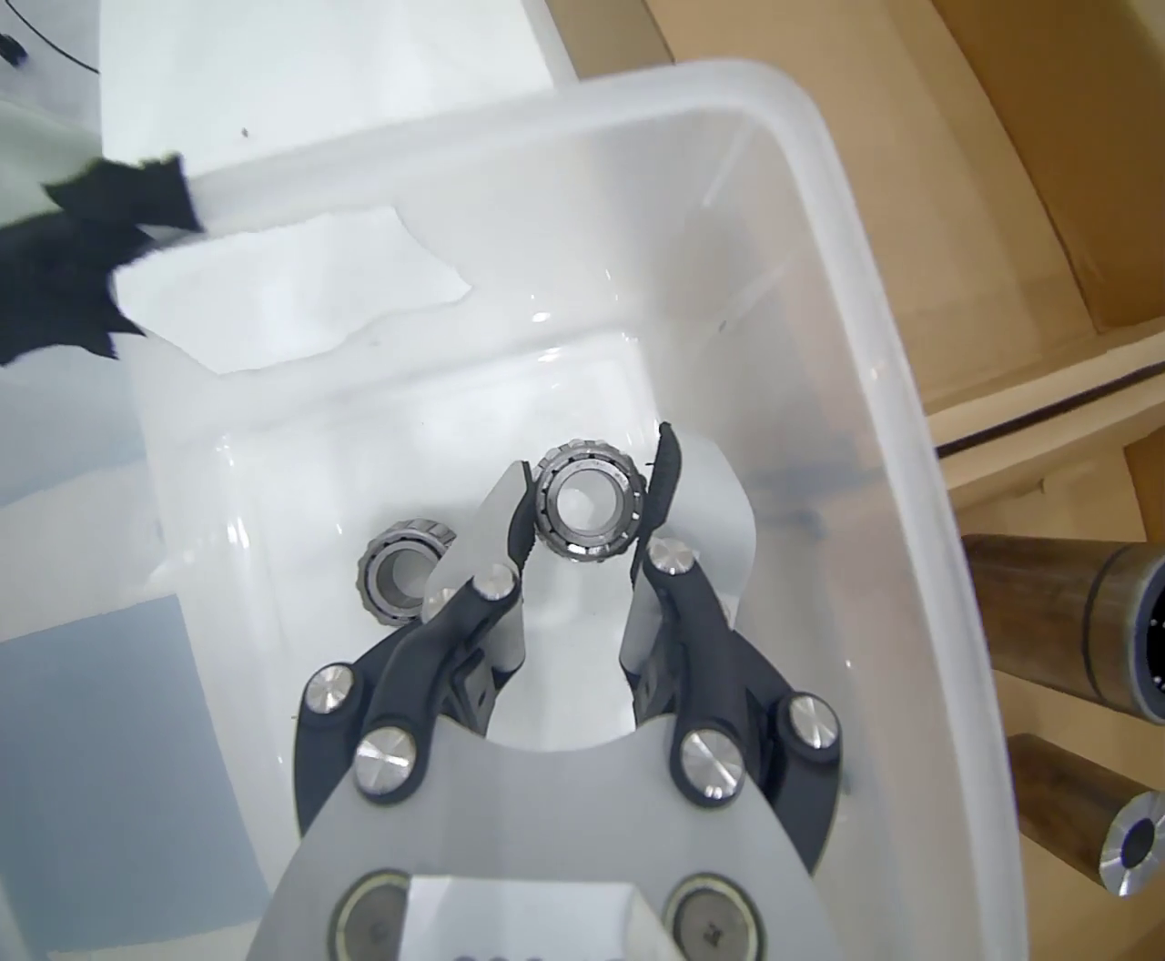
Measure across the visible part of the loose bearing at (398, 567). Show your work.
True size ≈ 3.5 cm
Edge pixels: (376, 617), (421, 519)
Size in the image = sqrt((421 - 376)^2 + (617 - 519)^2) = 108 px
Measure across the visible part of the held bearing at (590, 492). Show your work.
True size ≈ 3.4 cm
Edge pixels: (590, 440), (590, 561)
Size in the image = 561 - 440 = 121 px
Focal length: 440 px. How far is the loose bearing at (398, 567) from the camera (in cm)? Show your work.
Depth = focal length * true size / size in the image = 440 * 3.5 / 108 = 14.3 cm
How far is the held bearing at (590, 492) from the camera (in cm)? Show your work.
Depth = focal length * true size / size in the image = 440 * 3.4 / 121 = 12.4 cm
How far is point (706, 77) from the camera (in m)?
0.080
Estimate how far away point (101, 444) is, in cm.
16.3
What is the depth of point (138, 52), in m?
0.181
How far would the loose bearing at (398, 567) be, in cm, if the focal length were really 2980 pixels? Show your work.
Depth = focal length * true size / size in the image = 2980 * 3.5 / 108 = 96.6 cm
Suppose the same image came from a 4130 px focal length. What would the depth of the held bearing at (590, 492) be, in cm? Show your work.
Depth = focal length * true size / size in the image = 4130 * 3.4 / 121 = 116.0 cm
